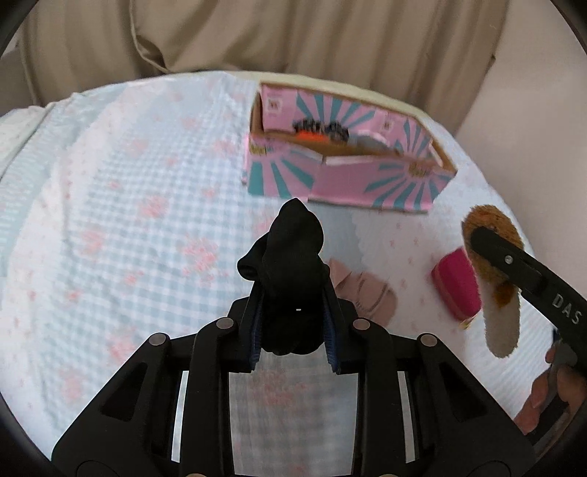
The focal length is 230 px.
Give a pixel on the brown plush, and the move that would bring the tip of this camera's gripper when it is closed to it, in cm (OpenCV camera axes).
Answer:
(488, 218), offset (14.4, -4.0, -0.9)

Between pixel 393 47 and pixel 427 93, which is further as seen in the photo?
pixel 427 93

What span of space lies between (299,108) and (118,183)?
32.9cm

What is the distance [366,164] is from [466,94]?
2.893 ft

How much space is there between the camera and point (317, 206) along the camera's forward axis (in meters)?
0.321

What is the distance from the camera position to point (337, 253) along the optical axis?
284 mm

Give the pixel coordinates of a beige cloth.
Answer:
[361, 290]

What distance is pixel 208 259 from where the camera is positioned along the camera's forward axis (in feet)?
0.791

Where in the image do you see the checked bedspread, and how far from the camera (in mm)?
[120,205], 251 mm

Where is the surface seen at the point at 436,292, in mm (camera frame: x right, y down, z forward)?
(206, 98, 269)

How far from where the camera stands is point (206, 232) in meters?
0.260

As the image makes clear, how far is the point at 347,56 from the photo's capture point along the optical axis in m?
0.642

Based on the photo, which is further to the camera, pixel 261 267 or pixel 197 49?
pixel 197 49

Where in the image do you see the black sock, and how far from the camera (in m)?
[291,279], 0.095 m

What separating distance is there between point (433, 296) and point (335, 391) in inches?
7.47

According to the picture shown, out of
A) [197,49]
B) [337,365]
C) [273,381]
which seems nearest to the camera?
[337,365]

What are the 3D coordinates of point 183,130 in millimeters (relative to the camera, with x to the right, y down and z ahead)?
(-210, -182, 367)

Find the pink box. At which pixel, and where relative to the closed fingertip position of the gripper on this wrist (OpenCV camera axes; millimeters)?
[345,160], offset (59, -110, 121)

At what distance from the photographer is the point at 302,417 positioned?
6.27 inches

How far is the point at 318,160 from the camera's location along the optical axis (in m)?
0.254

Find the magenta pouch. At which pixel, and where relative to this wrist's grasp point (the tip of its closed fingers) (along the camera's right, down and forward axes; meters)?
(457, 282), offset (0.223, 0.044, 0.113)

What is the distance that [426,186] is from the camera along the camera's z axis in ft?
1.012

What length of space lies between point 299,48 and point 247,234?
2.403ft
